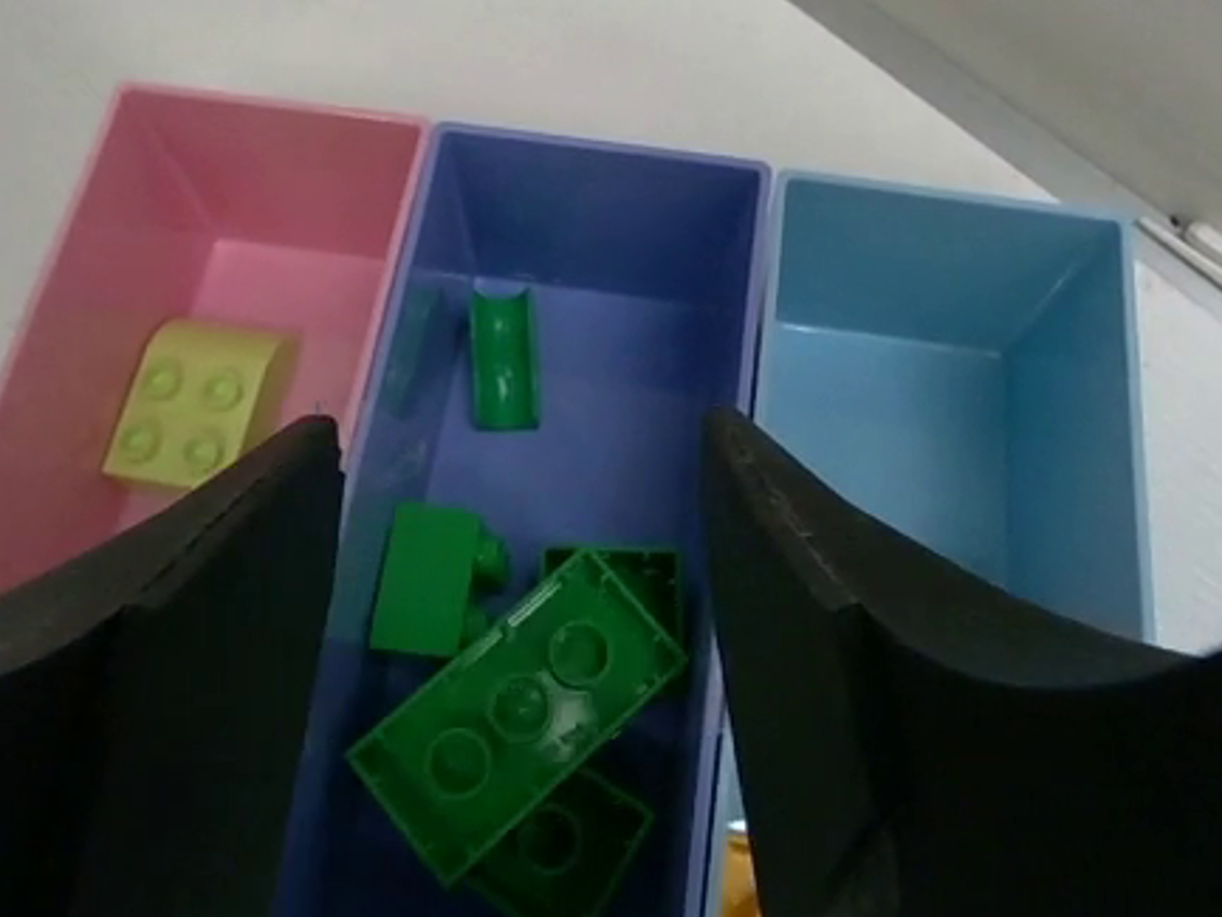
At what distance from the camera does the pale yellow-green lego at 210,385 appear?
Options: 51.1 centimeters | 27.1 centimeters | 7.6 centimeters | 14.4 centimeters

27.1 centimeters

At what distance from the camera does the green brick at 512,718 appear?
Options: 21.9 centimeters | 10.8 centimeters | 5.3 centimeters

21.9 centimeters

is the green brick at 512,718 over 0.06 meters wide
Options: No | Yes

No

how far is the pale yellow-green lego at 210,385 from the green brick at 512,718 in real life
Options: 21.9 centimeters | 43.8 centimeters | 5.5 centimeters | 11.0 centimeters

11.0 centimeters

